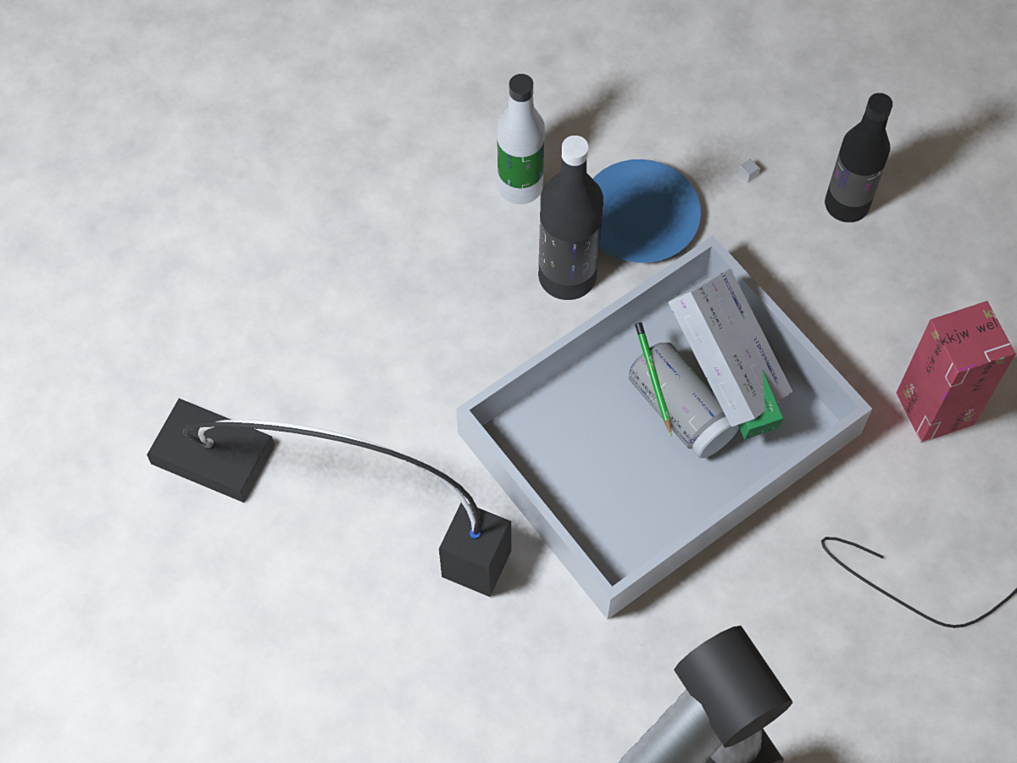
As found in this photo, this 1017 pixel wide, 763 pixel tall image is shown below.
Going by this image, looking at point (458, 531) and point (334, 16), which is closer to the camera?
point (458, 531)

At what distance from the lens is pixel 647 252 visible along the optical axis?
228.6cm

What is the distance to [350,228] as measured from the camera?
231.5 cm

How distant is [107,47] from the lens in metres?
2.440

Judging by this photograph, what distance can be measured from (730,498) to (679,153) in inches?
19.70

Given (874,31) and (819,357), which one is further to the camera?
(874,31)

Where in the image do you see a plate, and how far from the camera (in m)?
(646,210), 2.321 m

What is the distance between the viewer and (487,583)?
6.736 feet

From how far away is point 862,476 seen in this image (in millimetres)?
2163

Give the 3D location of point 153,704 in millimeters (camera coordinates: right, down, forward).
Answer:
(-411, 374, 2042)

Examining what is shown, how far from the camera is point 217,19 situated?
246.0 centimetres

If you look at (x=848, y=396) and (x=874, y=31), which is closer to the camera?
(x=848, y=396)

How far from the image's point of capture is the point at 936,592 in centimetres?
209.9

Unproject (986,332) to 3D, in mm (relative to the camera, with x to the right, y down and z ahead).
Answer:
(547, -56, 2022)

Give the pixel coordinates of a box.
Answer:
[730, 346]

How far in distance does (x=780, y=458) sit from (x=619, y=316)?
26.5cm

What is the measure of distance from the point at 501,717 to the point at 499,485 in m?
0.288

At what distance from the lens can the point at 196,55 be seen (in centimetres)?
243.4

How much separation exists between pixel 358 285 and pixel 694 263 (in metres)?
0.433
